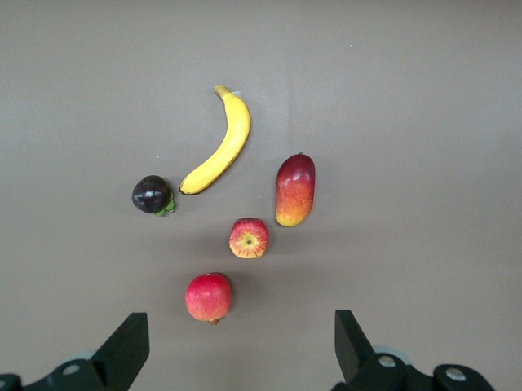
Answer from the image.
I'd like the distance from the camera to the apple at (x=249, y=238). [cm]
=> 50.2
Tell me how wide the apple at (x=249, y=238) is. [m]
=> 0.061
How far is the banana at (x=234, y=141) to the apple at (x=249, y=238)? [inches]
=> 6.2
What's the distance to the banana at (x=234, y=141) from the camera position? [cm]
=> 51.1
